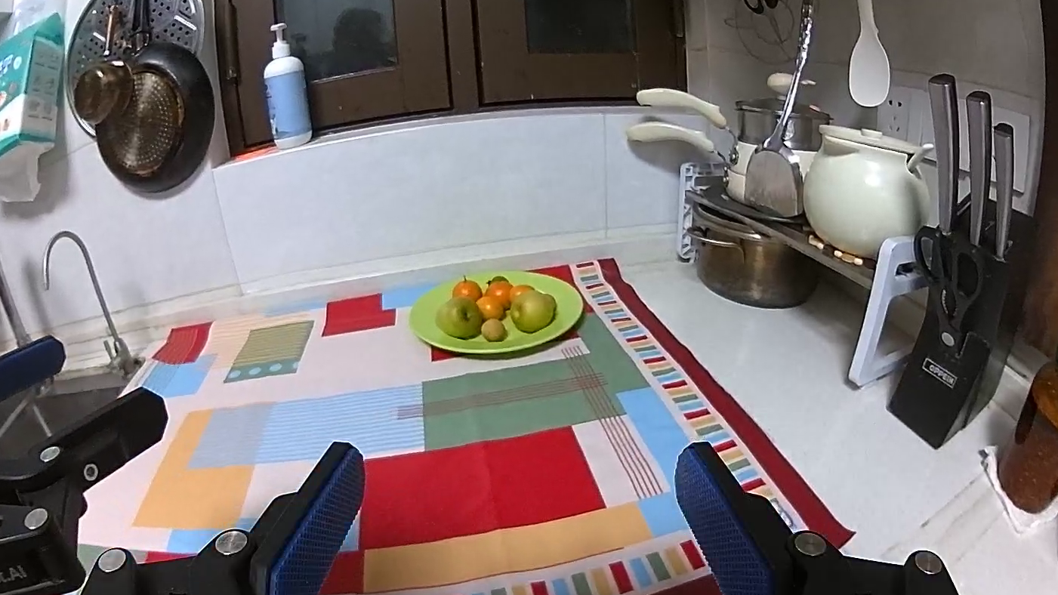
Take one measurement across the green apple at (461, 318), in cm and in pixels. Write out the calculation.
Actual size ~ 5.7 cm
Edges: (435, 318), (482, 318)
Size in the image = 482 - 435 = 47 px
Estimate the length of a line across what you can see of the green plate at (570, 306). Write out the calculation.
Actual size ~ 22.2 cm
Edges: (409, 316), (582, 309)
Size in the image = sqrt((582 - 409)**2 + (316 - 309)**2) = 173 px
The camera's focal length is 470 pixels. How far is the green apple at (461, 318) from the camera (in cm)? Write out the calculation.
Distance from the camera = focal length * actual size / size in the image = 470 * 5.7 / 47 = 57.0 cm
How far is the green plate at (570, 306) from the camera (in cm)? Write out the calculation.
Distance from the camera = focal length * actual size / size in the image = 470 * 22.2 / 173 = 60.3 cm
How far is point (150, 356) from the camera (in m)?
0.541
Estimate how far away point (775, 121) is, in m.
0.512
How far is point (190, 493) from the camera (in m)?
0.335
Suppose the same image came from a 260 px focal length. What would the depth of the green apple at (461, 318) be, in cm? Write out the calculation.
Distance from the camera = focal length * actual size / size in the image = 260 * 5.7 / 47 = 31.5 cm
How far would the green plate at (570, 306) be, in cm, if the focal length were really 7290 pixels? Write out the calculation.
Distance from the camera = focal length * actual size / size in the image = 7290 * 22.2 / 173 = 935.5 cm
